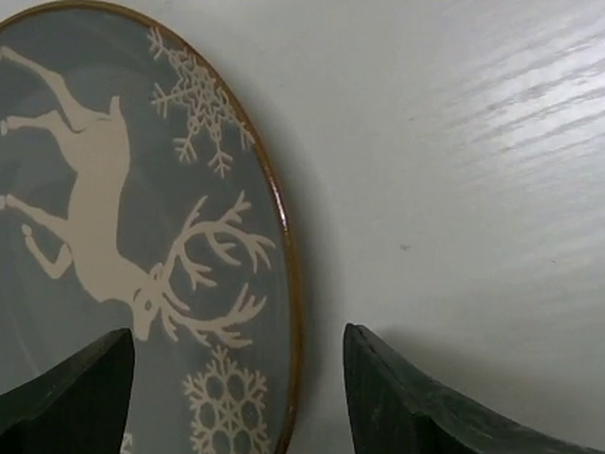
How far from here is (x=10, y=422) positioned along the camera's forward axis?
0.261ft

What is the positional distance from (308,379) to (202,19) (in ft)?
0.411

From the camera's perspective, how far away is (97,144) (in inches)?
8.25

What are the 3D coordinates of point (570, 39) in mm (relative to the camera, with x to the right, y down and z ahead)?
(64, -45, 145)

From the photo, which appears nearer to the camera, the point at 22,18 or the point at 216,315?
the point at 216,315

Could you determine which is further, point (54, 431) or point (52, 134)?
point (52, 134)

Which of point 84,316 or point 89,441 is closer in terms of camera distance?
point 89,441

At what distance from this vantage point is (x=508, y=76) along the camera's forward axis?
15.1 centimetres

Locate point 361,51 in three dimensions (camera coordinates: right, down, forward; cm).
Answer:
(1.7, -5.0, 17.0)

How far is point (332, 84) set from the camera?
174 millimetres

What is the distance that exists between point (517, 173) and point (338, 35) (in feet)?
0.215

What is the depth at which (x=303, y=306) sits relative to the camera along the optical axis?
178 mm

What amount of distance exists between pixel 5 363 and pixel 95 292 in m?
0.067

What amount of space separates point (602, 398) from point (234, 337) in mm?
102

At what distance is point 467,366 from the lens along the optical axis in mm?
156

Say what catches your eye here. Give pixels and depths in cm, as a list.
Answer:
- grey plate (81, 232): 21.9 cm

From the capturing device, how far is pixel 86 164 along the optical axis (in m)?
0.214

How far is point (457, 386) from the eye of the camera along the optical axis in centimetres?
15.7
